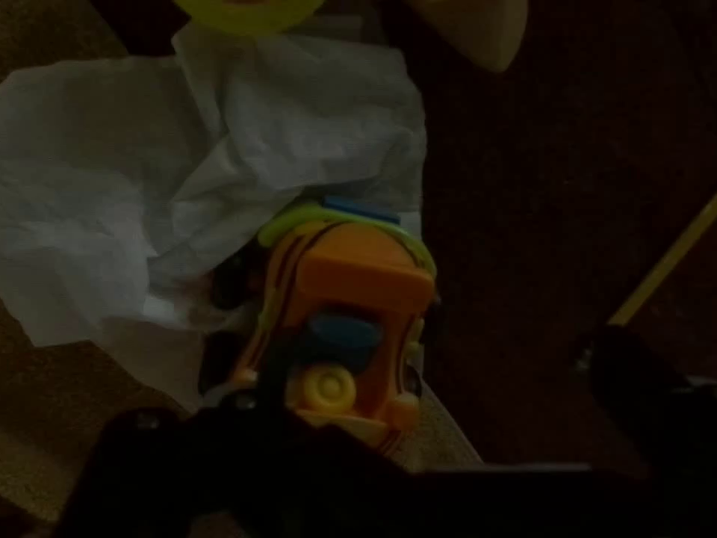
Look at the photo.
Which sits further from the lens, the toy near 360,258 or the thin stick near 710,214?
The thin stick.
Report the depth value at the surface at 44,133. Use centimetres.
About 18.2 cm.
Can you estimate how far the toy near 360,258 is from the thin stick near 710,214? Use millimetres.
About 181 mm.
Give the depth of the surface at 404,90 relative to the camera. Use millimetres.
About 207 mm.
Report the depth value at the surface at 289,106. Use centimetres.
About 20.1 cm.
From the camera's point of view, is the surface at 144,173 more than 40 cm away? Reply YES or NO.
NO.
